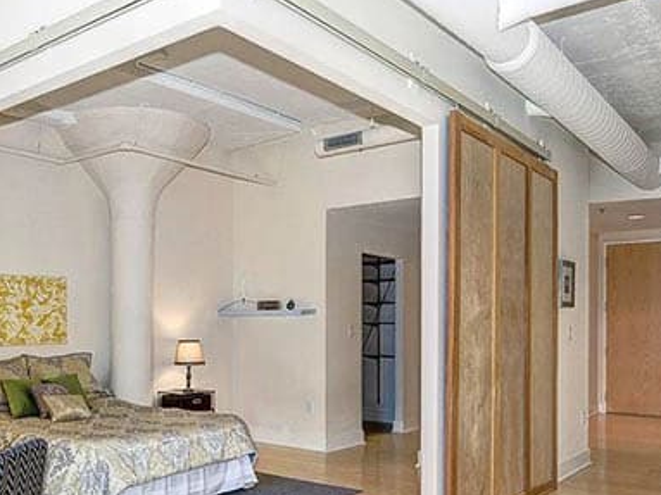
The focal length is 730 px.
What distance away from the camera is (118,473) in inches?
178

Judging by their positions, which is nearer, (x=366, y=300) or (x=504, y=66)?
(x=504, y=66)

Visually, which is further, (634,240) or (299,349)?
(634,240)

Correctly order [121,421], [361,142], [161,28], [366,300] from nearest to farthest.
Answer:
[161,28] < [121,421] < [361,142] < [366,300]

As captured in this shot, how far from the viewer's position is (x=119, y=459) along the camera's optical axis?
4.59 metres

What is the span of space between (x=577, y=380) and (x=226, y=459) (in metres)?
3.65

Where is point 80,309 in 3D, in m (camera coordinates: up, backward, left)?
(-0.61, -6.94, 2.47)

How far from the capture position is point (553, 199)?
6361mm

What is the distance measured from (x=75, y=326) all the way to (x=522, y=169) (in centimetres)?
427

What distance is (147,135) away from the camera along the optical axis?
6.50 m

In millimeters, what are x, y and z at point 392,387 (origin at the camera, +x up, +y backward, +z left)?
(-1707, -9017, -722)

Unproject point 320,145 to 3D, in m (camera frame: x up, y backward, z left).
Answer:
(0.97, -7.12, 0.13)

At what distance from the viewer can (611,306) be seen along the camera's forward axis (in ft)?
36.6

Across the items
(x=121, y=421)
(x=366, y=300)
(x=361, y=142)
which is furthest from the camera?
(x=366, y=300)

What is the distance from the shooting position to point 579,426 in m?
7.22

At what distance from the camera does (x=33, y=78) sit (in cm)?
358

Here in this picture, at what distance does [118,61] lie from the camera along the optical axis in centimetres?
331

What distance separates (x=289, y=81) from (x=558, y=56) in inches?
83.6

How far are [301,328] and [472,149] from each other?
3.44 m

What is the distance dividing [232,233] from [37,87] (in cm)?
480

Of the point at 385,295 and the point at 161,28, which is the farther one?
the point at 385,295

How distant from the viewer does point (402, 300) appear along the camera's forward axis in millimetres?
9226

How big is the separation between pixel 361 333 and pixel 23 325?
377 cm
